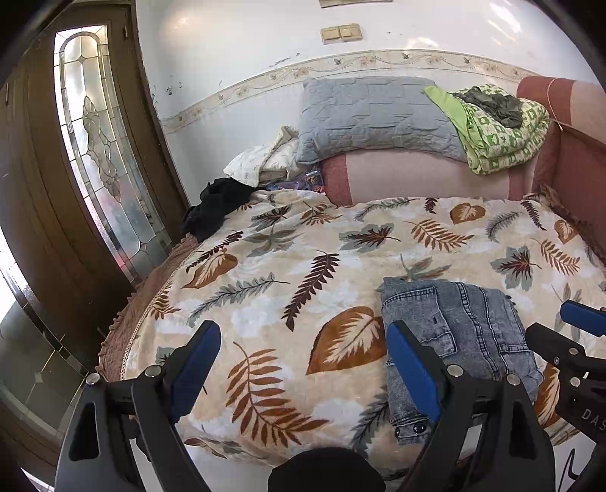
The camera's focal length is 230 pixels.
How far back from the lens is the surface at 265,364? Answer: roughly 326 millimetres
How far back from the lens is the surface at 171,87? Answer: roughly 886 millimetres
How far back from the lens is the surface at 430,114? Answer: roughly 562 millimetres
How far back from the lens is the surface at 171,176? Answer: roughly 1099 millimetres
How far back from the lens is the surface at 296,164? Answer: roughly 774 millimetres
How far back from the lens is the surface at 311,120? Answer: roughly 701 millimetres
